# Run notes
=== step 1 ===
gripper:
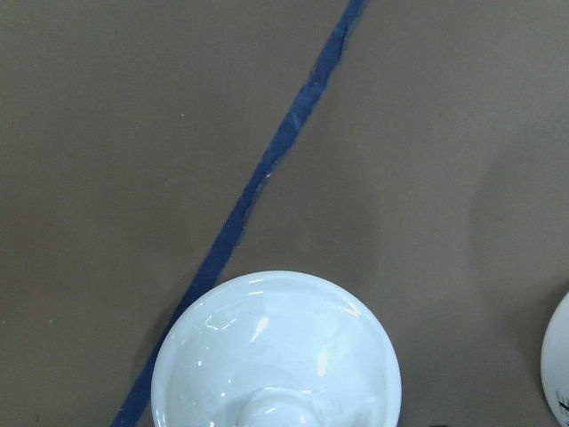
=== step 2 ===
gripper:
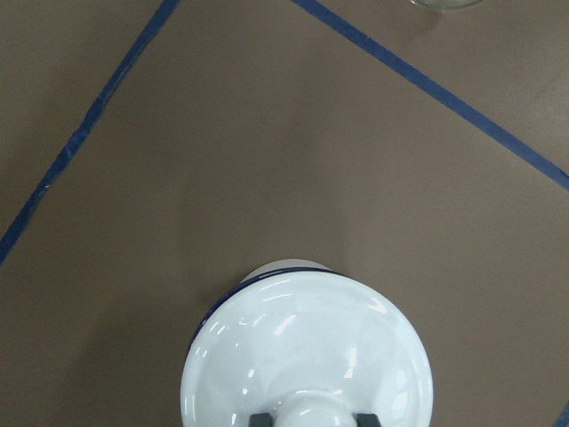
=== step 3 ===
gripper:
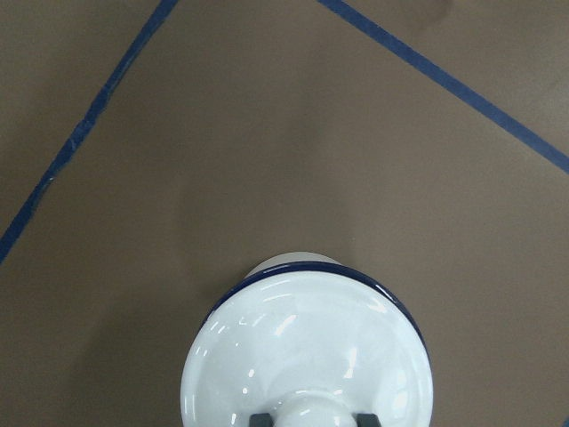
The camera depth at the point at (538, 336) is 29.1 centimeters.
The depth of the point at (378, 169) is 28.7 centimeters.
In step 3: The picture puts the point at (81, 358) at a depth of 28.6 centimeters.
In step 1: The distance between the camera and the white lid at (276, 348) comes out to 17.5 centimeters.
